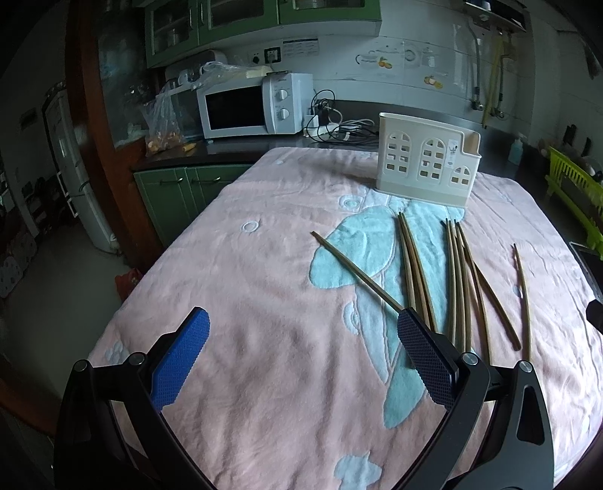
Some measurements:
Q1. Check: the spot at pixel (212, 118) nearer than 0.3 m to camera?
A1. no

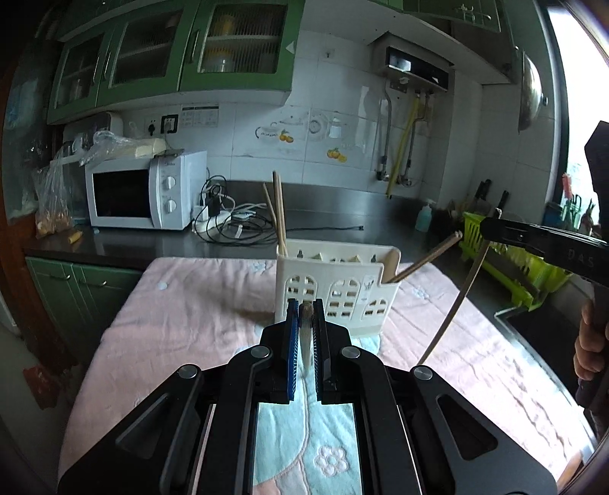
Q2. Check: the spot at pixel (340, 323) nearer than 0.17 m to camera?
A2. no

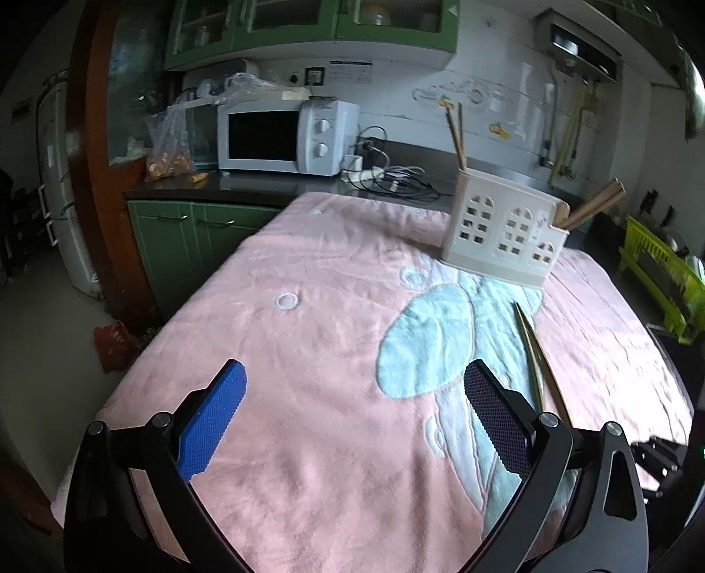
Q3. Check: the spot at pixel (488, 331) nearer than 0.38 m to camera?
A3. yes

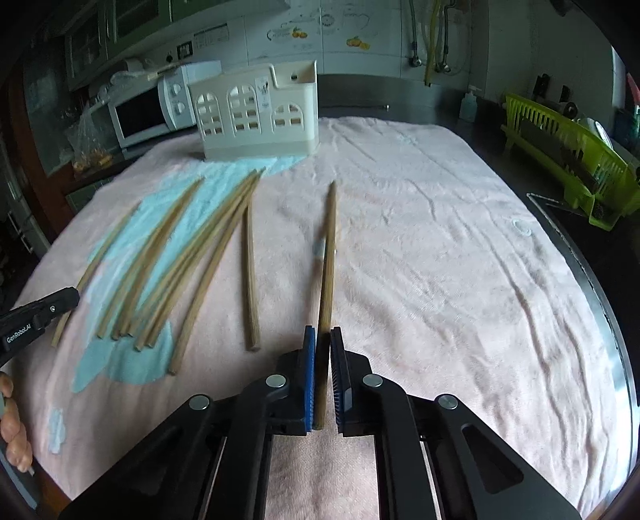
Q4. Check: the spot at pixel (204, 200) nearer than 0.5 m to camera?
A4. yes

